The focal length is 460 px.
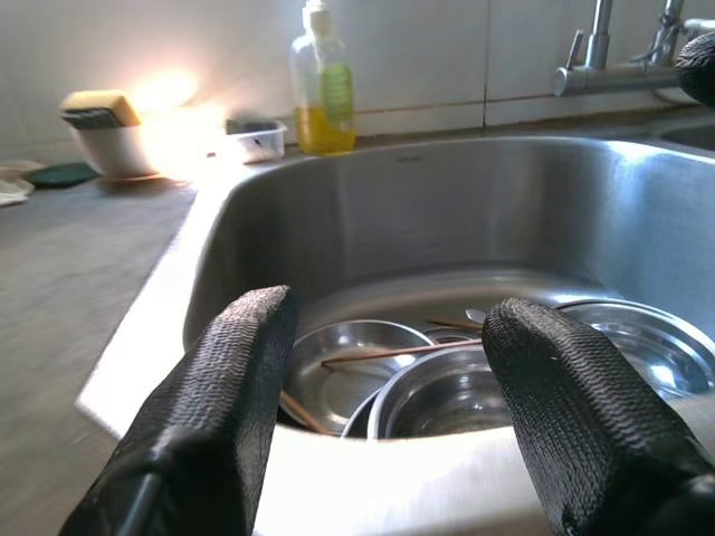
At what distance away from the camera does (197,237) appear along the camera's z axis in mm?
316

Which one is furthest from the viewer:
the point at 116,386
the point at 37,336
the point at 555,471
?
the point at 37,336

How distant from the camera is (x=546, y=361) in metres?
0.077

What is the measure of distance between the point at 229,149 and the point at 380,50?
0.227 meters

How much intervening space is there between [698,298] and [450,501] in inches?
17.14

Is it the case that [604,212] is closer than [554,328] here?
No

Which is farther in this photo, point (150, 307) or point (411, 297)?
point (411, 297)

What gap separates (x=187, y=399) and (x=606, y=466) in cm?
5.6

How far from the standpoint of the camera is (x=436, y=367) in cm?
36.9

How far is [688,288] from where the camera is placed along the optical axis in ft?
1.441

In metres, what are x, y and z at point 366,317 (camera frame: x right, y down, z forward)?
(0.008, 0.064, 0.561)

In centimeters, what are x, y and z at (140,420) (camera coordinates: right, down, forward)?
(-2.9, 2.1, 6.1)

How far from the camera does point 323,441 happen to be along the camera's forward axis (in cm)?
13.6

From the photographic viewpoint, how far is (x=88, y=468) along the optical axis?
135mm

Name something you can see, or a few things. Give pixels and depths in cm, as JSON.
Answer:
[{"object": "bowls", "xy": [447, 391], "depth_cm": 36.2}, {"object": "chopstick", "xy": [392, 352], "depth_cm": 47.1}]

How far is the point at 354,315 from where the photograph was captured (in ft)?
1.842

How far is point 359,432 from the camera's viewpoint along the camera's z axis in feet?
1.063

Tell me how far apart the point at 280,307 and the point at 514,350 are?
0.047 meters
